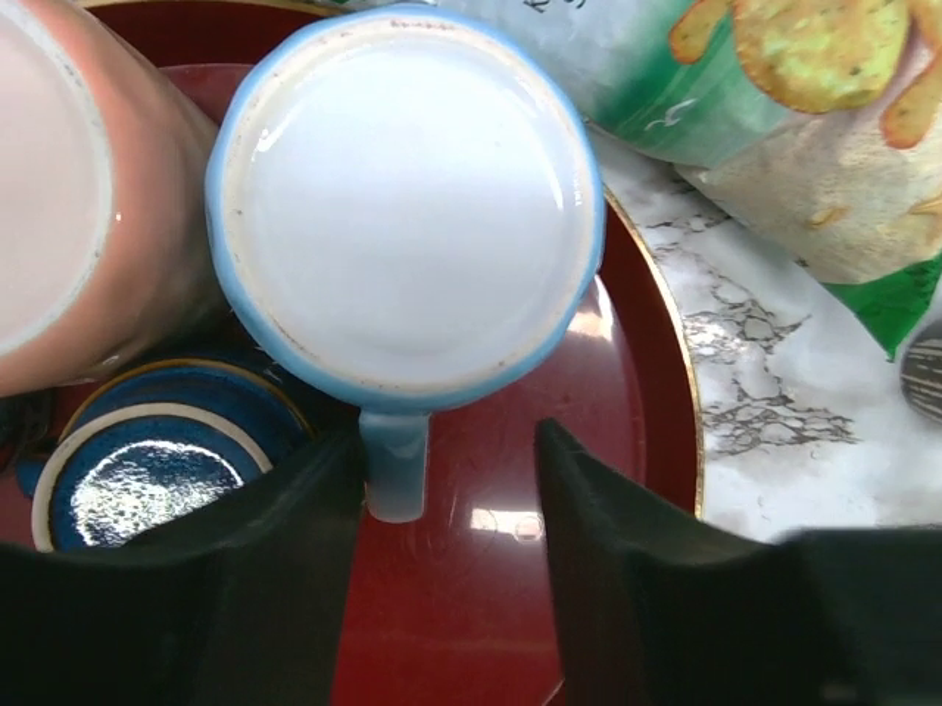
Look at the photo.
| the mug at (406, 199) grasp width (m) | 0.071 |
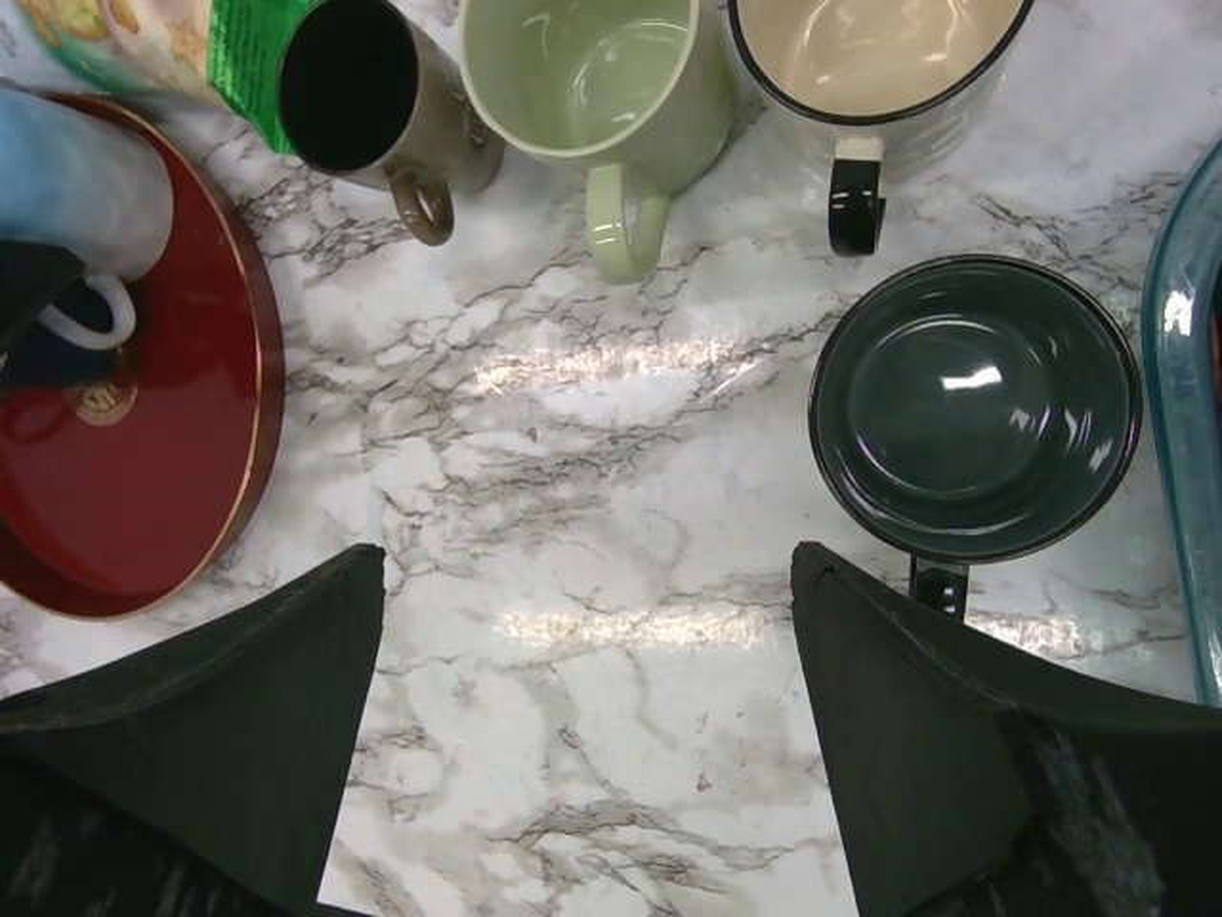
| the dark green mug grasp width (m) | 0.089 |
